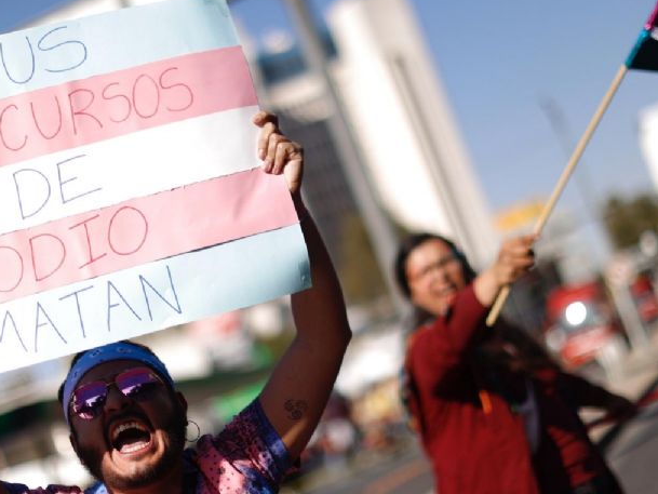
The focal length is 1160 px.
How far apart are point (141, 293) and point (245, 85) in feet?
1.97

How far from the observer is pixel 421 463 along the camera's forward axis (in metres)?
24.0

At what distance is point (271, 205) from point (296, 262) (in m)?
0.15

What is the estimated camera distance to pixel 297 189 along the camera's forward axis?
2708 mm

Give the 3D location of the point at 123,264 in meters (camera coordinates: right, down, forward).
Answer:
(-0.47, 0.04, 2.63)

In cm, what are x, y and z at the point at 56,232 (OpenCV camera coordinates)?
(-63, -3, 267)

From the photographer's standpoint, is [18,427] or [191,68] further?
[18,427]

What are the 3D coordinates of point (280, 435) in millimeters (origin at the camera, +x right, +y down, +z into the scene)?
(-111, 427, 2635)

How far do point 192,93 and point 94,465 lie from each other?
0.91 metres

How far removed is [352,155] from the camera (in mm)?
11860

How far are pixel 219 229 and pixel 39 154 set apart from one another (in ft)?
1.54

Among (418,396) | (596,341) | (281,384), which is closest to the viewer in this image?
(281,384)

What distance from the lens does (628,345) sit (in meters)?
37.8

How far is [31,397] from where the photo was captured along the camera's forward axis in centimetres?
3735

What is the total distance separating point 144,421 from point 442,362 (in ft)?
3.23

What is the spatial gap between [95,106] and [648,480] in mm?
5175

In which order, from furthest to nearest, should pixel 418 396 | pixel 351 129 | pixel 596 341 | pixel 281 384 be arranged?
pixel 596 341
pixel 351 129
pixel 418 396
pixel 281 384

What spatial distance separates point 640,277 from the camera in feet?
177

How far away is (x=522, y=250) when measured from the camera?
9.22ft

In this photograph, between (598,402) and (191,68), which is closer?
(191,68)

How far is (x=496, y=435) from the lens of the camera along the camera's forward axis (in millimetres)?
3415

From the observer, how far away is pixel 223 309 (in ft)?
8.54
